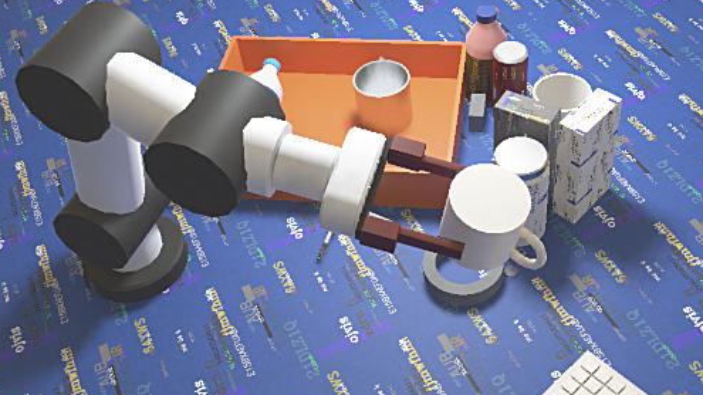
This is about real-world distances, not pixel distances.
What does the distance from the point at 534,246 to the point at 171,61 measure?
36.49 inches

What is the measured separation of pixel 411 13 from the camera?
1614mm

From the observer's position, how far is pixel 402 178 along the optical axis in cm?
124.6

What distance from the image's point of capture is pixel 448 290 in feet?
3.777

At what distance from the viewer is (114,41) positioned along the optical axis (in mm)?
952

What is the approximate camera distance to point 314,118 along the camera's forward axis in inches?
56.70

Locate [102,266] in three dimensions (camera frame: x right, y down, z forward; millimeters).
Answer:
(-331, 92, 1191)

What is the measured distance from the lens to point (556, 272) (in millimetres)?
1181

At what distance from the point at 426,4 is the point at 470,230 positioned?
0.860 m

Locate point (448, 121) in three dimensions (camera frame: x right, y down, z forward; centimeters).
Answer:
(15.6, -12.3, 140.1)

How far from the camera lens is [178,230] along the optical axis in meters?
1.262

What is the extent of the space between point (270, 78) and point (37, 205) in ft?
1.344

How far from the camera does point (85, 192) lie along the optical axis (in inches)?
43.35

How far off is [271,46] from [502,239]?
74.6cm

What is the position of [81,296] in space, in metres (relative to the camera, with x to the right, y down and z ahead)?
(-0.376, 0.137, 1.247)

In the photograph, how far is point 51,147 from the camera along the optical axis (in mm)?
1467
